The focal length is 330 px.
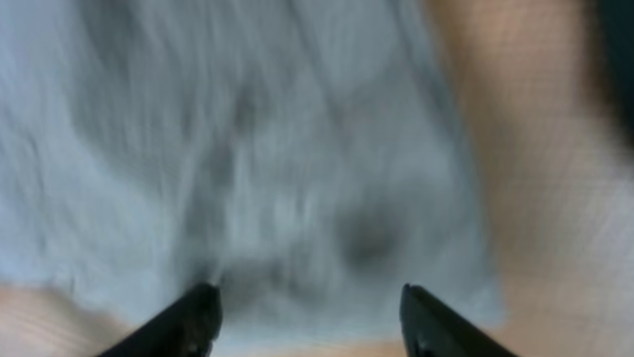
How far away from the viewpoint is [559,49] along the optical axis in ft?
0.339

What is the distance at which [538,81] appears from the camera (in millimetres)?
109

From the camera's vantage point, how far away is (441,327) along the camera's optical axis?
0.069m

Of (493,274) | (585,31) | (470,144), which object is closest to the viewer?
(585,31)

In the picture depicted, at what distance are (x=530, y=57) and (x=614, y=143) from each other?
0.128 ft

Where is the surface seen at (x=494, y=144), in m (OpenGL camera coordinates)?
(0.065, 0.013, -0.122)

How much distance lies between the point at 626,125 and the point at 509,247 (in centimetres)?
5.8

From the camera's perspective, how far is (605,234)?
12.2cm

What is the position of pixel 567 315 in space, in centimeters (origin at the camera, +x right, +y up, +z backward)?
(10.6, -5.8, -14.1)

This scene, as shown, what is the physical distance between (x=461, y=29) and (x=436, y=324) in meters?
0.092

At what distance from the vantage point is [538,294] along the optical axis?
0.464 feet

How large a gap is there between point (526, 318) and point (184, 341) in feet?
0.482

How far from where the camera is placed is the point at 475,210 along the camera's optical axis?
134 mm

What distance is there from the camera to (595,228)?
12.2 centimetres

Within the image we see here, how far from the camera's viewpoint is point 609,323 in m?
0.136

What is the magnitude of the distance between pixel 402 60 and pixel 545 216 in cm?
8.0

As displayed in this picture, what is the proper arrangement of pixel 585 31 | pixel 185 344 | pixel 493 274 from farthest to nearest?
pixel 493 274
pixel 585 31
pixel 185 344

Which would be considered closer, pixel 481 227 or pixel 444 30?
pixel 444 30

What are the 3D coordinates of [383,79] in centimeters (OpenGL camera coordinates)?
(2.4, 3.6, -12.0)

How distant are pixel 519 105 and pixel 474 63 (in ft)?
0.069

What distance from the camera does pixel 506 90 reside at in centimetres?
11.3

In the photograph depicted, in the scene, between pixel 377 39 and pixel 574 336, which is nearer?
pixel 377 39
